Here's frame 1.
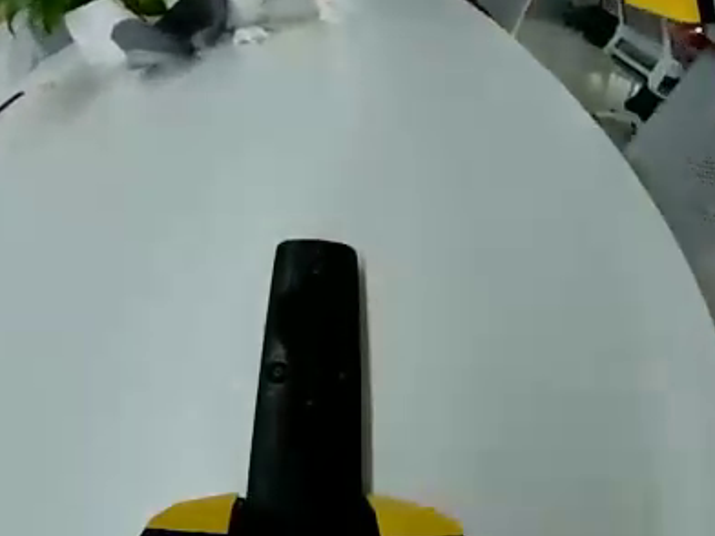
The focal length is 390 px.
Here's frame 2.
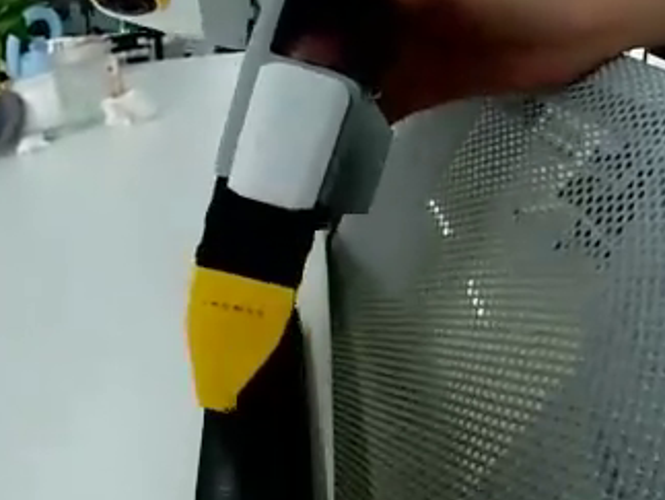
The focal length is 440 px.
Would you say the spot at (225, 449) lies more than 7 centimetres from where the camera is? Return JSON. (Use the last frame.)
{"result": true}

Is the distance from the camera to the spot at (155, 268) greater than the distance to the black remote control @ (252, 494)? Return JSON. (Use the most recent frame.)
{"result": true}

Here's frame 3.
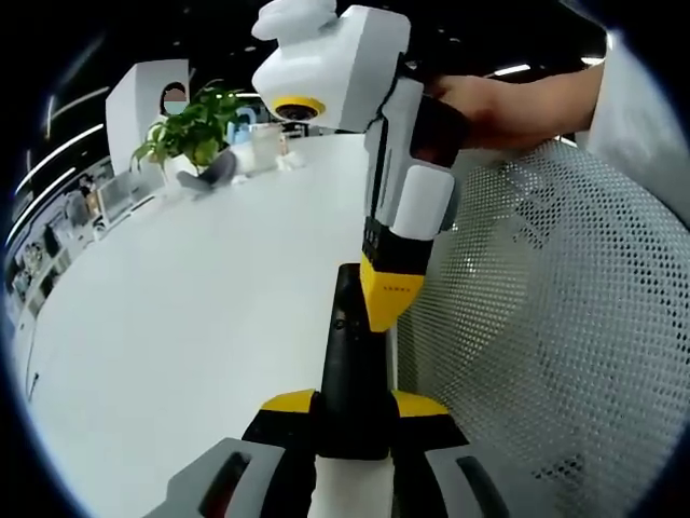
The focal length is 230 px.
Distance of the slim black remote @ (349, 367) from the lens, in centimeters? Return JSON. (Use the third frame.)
{"result_cm": 11.1}

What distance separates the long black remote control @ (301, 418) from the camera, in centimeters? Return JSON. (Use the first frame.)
{"result_cm": 11.3}

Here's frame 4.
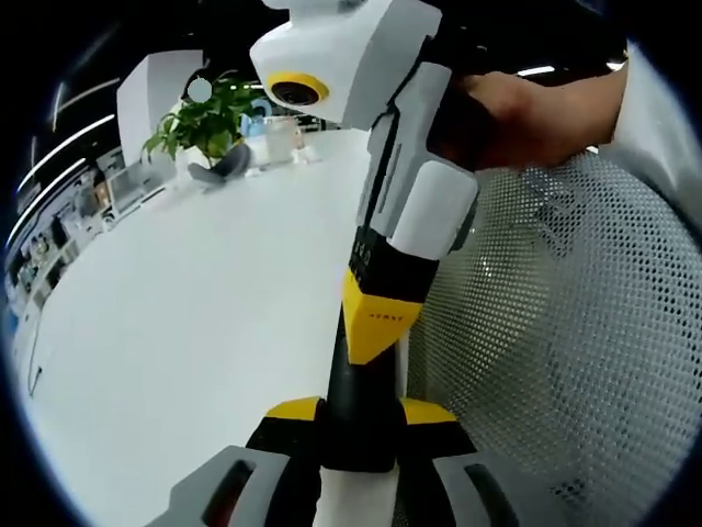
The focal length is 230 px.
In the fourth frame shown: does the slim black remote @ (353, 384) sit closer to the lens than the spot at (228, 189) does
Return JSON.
{"result": true}

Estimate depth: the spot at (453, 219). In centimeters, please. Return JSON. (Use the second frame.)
{"result_cm": 18.1}

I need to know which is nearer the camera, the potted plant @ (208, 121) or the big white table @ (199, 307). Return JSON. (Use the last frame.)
{"result": "big white table"}

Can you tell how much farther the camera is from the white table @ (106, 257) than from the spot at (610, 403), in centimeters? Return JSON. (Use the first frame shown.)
{"result_cm": 5.5}

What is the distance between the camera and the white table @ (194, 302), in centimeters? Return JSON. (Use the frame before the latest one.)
{"result_cm": 18.1}

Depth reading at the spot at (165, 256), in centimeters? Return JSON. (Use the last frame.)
{"result_cm": 24.4}

